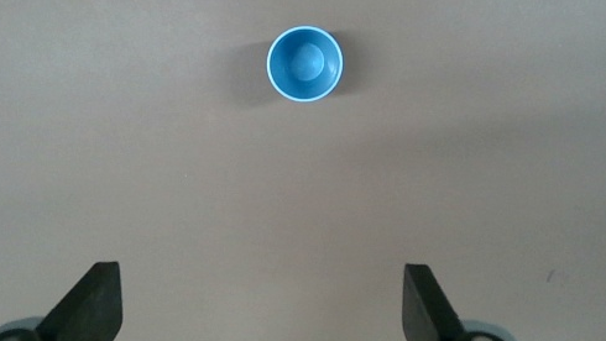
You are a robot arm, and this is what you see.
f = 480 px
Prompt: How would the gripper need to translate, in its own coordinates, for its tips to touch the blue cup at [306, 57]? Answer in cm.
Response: right: 2.6 / up: 9.1 / forward: 42.1

